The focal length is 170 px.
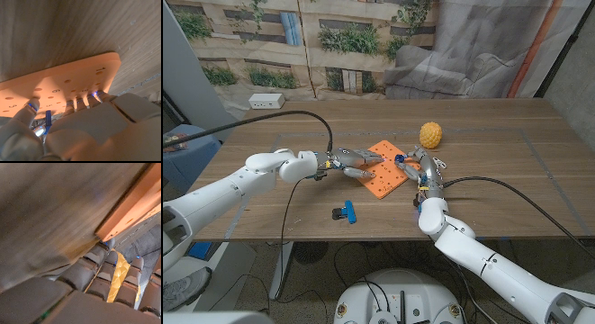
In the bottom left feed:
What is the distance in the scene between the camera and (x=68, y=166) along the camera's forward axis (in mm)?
62

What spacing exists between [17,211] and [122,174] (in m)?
0.052

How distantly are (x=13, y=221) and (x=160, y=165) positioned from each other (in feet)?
0.248

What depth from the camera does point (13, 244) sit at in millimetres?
89

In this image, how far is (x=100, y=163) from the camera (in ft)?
0.229

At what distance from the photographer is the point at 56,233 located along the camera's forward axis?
0.107 meters

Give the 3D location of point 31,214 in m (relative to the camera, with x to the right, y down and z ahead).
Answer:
(-0.017, -0.010, 0.075)

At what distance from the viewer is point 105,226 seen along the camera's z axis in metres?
0.139

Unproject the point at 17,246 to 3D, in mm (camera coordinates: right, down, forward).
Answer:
(-27, 2, 93)

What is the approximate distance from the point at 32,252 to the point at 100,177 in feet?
0.186

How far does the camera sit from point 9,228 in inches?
2.96

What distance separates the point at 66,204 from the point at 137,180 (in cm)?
5.0

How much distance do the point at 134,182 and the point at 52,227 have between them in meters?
0.056

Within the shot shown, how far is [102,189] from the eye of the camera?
90 millimetres

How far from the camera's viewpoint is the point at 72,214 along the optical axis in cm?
9.6

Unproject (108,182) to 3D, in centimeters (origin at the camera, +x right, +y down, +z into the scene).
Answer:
(1.5, -2.8, 8.8)

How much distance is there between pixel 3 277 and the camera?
0.118m

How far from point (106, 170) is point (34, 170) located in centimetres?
3.4
